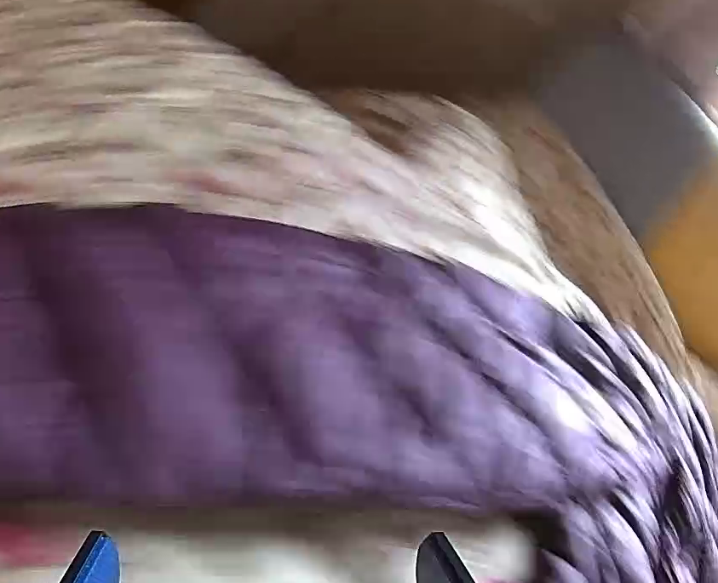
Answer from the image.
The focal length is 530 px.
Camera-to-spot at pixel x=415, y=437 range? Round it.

I'd estimate 19 cm.

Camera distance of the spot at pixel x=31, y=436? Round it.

Around 12 cm.

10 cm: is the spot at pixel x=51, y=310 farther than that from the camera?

Yes.

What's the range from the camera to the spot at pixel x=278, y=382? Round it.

It's roughly 17 cm from the lens.

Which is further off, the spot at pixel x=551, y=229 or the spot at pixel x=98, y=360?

The spot at pixel x=551, y=229 is further away.

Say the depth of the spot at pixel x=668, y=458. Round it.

32 cm from the camera.

